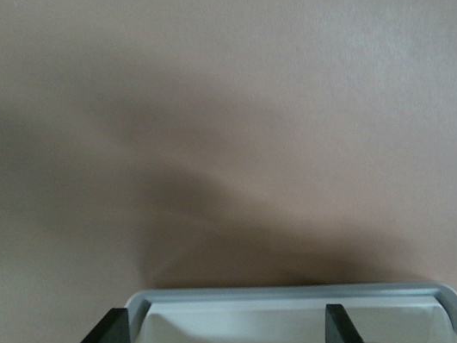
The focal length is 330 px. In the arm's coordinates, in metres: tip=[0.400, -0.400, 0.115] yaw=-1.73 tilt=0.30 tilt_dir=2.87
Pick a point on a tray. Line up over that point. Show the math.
Tray: at (291, 330)
Where the gripper would land: (242, 207)
Error right in the picture: about 0.041 m
Error up in the picture: about -0.103 m
Picture right, in the arm's axes = (cos(yaw), sin(yaw)) = (cos(-1.73), sin(-1.73)) = (-0.159, -0.987)
Picture up, in the arm's axes = (-sin(yaw), cos(yaw)) = (0.987, -0.159)
Move = error right * picture right + error up * picture up = 0.041 * (-0.159, -0.987) + (-0.103) * (0.987, -0.159) = (-0.108, -0.024) m
New position = tip + move = (0.400, -0.400) + (-0.108, -0.024) = (0.292, -0.424) m
Distance to move = sqrt((-0.108)^2 + (-0.024)^2) = 0.111 m
Already lined up (within 0.02 m)? 0.111 >= 0.02, so no
